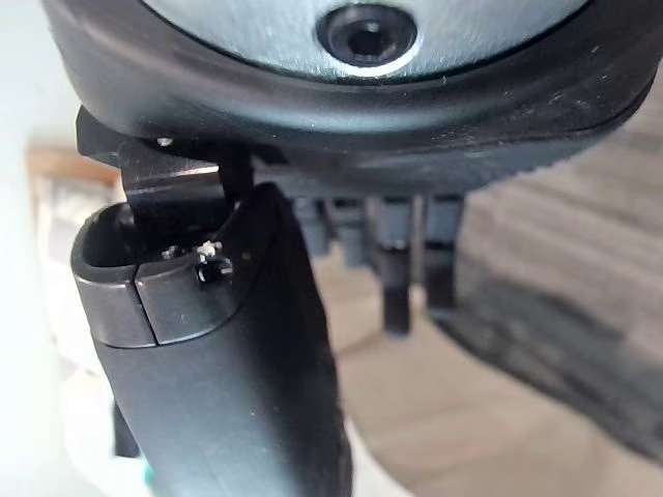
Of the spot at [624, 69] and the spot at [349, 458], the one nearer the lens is the spot at [624, 69].
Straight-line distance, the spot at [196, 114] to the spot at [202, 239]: twenty-three millimetres.
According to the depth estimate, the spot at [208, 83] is forty-five millimetres from the camera.
